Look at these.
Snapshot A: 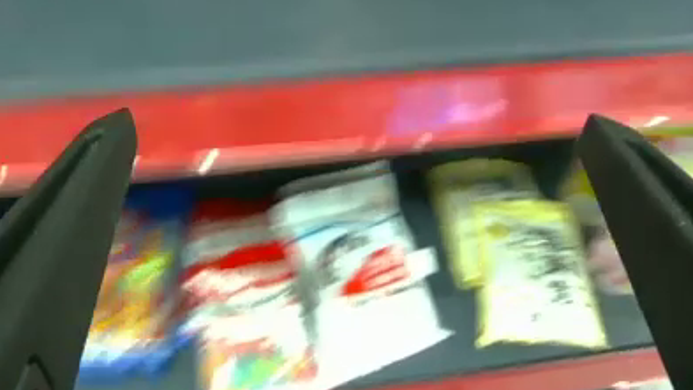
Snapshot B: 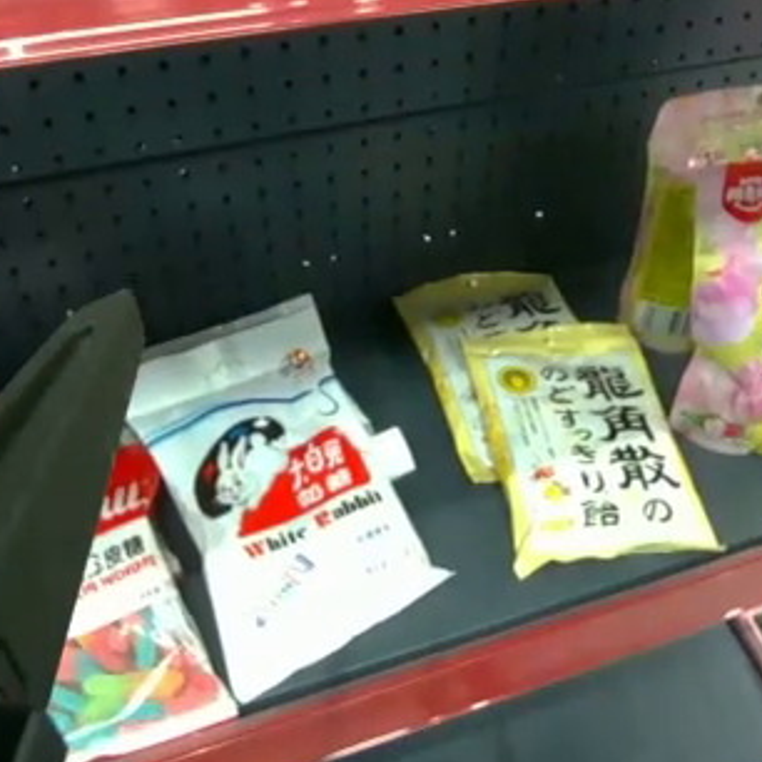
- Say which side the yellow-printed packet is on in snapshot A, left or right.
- right
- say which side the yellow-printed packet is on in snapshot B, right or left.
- right
